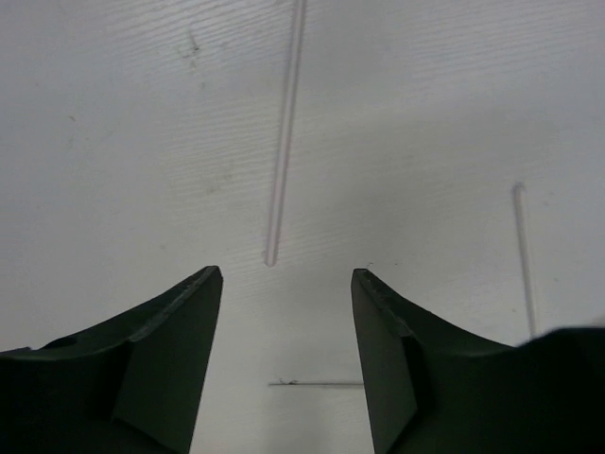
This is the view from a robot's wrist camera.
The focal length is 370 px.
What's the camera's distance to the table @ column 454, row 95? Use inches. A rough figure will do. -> About 9 inches
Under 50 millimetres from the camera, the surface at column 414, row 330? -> No
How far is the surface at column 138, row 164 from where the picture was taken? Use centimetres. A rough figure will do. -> About 25 centimetres
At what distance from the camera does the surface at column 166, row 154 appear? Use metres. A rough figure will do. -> About 0.25 metres
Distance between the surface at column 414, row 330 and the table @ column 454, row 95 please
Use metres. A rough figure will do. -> About 0.20 metres
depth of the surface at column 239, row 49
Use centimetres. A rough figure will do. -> About 23 centimetres
